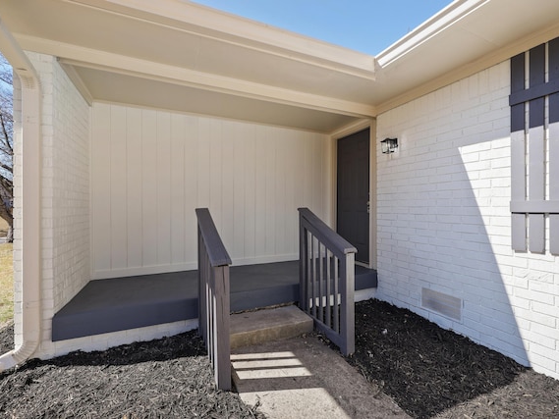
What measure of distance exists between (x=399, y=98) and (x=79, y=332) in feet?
12.8

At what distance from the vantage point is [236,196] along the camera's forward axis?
4157 millimetres

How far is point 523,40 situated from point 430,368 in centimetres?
259

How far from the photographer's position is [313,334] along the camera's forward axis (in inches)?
103

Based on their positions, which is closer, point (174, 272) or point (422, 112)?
point (422, 112)

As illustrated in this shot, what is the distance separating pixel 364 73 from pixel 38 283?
3315 mm

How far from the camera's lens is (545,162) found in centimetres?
205

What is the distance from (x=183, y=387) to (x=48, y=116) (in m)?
2.27

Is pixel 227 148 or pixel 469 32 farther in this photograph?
pixel 227 148

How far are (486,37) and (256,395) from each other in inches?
121

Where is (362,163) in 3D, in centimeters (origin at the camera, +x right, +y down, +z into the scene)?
(125, -70, 424)

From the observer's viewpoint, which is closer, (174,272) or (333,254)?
(333,254)

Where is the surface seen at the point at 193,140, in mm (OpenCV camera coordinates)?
(-1191, -950, 3877)

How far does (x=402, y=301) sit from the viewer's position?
10.6ft

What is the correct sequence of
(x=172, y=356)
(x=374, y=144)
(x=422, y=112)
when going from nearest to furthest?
(x=172, y=356) < (x=422, y=112) < (x=374, y=144)

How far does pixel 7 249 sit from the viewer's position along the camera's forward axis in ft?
17.3

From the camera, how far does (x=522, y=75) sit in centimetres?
218

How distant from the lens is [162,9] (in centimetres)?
190

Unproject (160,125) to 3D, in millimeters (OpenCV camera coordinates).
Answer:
(-1561, -1111, 3694)

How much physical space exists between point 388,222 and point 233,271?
209cm

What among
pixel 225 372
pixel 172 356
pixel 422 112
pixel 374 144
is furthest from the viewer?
pixel 374 144

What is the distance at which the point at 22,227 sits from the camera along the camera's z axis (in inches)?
83.0

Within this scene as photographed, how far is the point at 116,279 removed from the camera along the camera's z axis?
338cm
